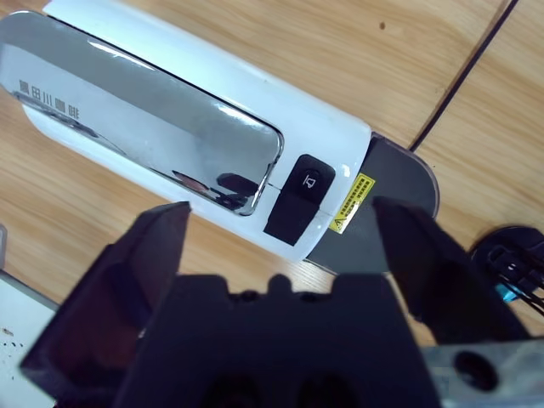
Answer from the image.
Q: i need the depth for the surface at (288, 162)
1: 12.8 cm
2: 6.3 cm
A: 1
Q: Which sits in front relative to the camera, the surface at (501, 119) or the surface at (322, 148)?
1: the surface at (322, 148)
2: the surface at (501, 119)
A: 1
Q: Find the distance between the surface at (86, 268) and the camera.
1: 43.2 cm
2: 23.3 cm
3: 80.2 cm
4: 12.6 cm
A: 1
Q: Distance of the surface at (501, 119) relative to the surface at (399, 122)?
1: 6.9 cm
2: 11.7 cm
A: 2
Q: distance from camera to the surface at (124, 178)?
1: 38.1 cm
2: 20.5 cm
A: 1
